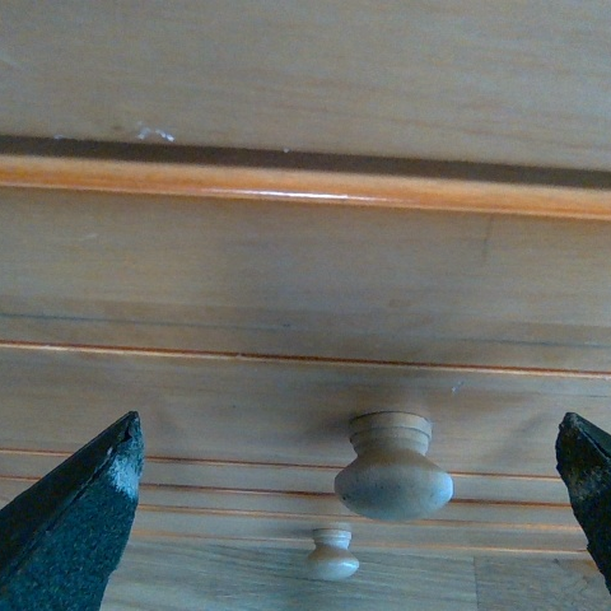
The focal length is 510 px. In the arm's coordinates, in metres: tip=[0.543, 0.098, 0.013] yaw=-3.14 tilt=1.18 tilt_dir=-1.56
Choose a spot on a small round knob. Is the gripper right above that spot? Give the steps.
Small round knob: pixel (330, 563)
Spot straight below the gripper: (338, 425)
Error right in the picture ≈ 0.008 m
Error up in the picture ≈ 0.008 m (measured parallel to the ground, though from here the point appears below the landing spot)
Picture right, in the arm's axes = (cos(yaw), sin(yaw)) = (cos(-3.14), sin(-3.14)) = (-1.000, -0.002)
Picture up, in the arm's axes = (-sin(yaw), cos(yaw)) = (0.002, -1.000)
Move = error right × picture right + error up × picture up = 0.008 × (-1.000, -0.002) + 0.008 × (0.002, -1.000) = (-0.008, -0.008) m
Target = tip + move = (0.543, 0.098) + (-0.008, -0.008) = (0.535, 0.090) m
Length of the move = √((-0.008)² + (-0.008)²) = 0.011 m
Lined up (within 0.02 m)? 0.011 < 0.02, so yes
